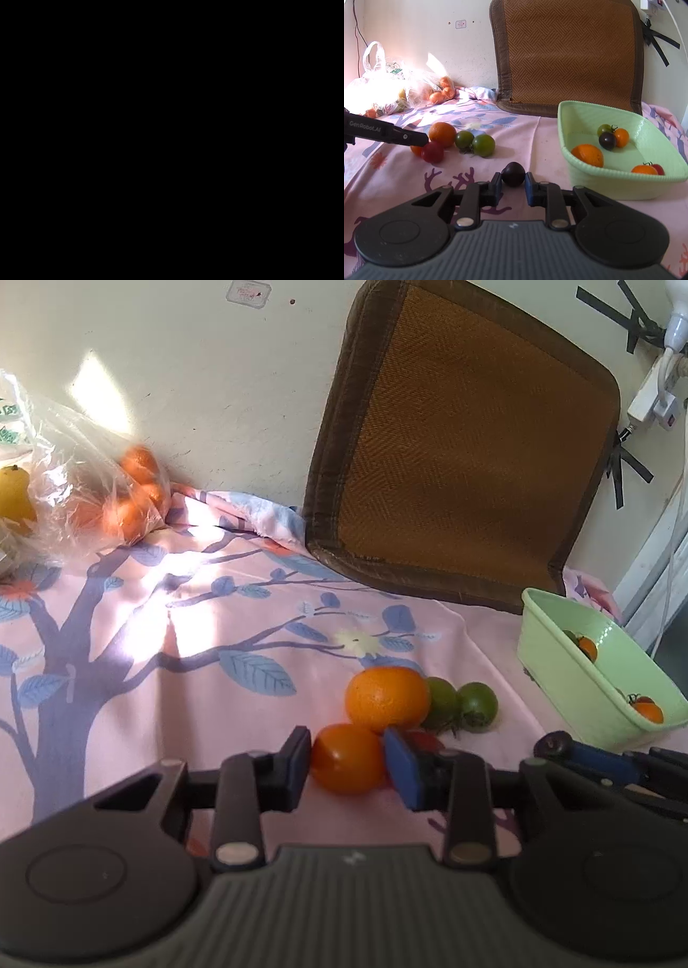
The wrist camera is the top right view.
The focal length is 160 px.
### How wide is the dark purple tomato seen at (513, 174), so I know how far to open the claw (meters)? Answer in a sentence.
The width of the dark purple tomato seen at (513, 174) is 0.022 meters.

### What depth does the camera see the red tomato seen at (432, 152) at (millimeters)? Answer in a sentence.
In this image, the depth of the red tomato seen at (432, 152) is roughly 179 millimeters.

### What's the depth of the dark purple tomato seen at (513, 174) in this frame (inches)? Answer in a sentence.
In this image, the depth of the dark purple tomato seen at (513, 174) is roughly 5.2 inches.

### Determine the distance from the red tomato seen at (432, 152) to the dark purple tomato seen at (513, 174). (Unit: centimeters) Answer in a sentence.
The Euclidean distance from the red tomato seen at (432, 152) to the dark purple tomato seen at (513, 174) measures 10.8 centimeters.

